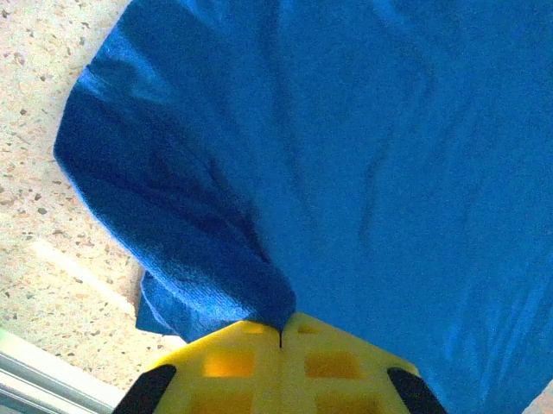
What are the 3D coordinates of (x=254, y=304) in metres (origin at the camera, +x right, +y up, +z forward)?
(-0.006, -0.026, 0.091)

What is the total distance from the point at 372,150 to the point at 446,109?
70 millimetres

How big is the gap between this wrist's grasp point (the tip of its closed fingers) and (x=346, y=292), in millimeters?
171

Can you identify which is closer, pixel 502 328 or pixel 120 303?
pixel 120 303

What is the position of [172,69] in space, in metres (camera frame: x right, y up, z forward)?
(-0.050, 0.066, 0.160)

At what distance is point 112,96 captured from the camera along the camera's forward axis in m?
0.152

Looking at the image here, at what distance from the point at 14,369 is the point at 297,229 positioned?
0.589 ft

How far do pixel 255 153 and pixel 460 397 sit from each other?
38.0cm

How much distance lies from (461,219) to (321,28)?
20.2 centimetres

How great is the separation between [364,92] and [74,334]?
220 mm

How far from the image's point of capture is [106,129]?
154 millimetres

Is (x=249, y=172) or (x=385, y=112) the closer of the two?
(x=249, y=172)

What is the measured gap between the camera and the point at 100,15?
0.149 meters

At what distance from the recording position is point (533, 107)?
0.916 ft

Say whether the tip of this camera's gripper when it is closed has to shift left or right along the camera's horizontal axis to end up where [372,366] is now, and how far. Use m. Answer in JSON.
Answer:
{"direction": "right", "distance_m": 0.017}

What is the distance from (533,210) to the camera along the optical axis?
325 millimetres

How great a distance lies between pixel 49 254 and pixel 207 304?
0.114 meters

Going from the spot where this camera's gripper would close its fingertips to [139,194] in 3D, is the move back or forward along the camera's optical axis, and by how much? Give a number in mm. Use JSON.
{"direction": "forward", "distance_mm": 67}

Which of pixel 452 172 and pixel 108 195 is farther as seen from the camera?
pixel 452 172

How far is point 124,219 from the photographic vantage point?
13.6cm

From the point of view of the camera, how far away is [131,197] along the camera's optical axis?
0.493 feet

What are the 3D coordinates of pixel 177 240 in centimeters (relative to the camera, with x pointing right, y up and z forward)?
(-3.6, -1.2, 12.2)

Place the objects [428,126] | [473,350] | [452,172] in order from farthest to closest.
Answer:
[473,350] > [452,172] > [428,126]

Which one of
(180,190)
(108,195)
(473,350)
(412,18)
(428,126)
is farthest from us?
(473,350)

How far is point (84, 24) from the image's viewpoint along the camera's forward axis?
14.7 centimetres

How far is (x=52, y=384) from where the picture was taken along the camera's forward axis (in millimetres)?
195

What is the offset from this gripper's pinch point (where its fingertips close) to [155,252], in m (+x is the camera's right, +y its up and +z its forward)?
(-0.045, 0.018, 0.027)
